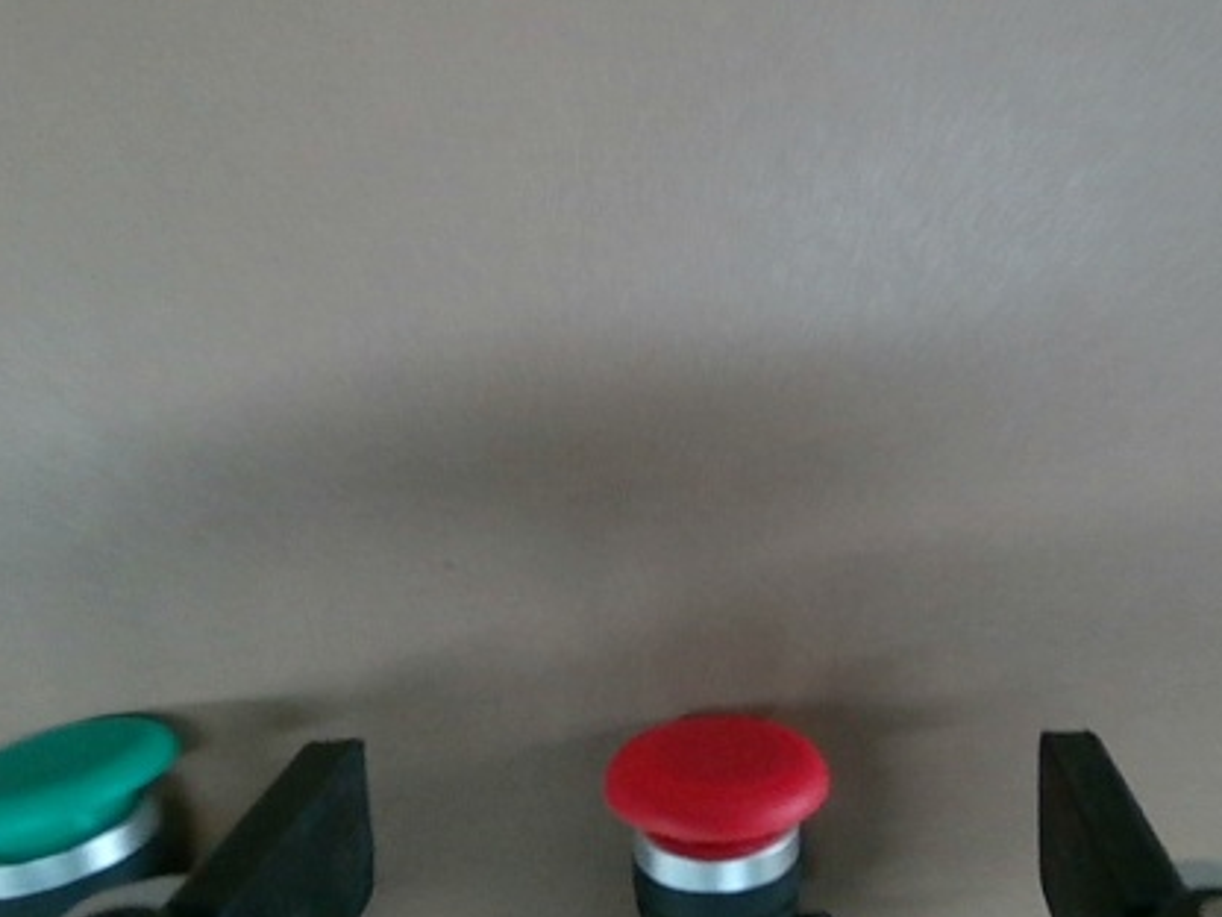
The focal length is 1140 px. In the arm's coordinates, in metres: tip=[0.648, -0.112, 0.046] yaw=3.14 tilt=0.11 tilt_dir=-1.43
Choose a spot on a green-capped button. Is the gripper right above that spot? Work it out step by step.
Green-capped button: pixel (30, 800)
Where the gripper would land: (725, 654)
Offset right in the picture: about -0.117 m
Offset up in the picture: about -0.017 m
Picture right, in the arm's axes = (cos(yaw), sin(yaw)) = (cos(3.14), sin(3.14)) = (-1.000, 0.002)
Picture up, in the arm's axes = (-sin(yaw), cos(yaw)) = (-0.002, -1.000)
Move = offset right * picture right + offset up * picture up = -0.117 * (-1.000, 0.002) + (-0.017) * (-0.002, -1.000) = (0.117, 0.017) m
Target = tip + move = (0.648, -0.112) + (0.117, 0.017) = (0.765, -0.095) m
Distance to move = sqrt(0.117^2 + 0.017^2) = 0.118 m
Lined up (within 0.02 m)? 0.118 >= 0.02, so no
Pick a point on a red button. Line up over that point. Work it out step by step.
Red button: pixel (718, 786)
Where the gripper would land: (725, 654)
Offset right in the picture: about 0.000 m
Offset up in the picture: about -0.016 m
Picture right, in the arm's axes = (cos(yaw), sin(yaw)) = (cos(3.14), sin(3.14)) = (-1.000, 0.002)
Picture up, in the arm's axes = (-sin(yaw), cos(yaw)) = (-0.002, -1.000)
Move = offset right * picture right + offset up * picture up = 0.000 * (-1.000, 0.002) + (-0.016) * (-0.002, -1.000) = (0.000, 0.016) m
Target = tip + move = (0.648, -0.112) + (0.000, 0.016) = (0.648, -0.096) m
Distance to move = sqrt(0.000^2 + 0.016^2) = 0.016 m
Already lined up (within 0.02 m)? 0.016 < 0.02, so yes
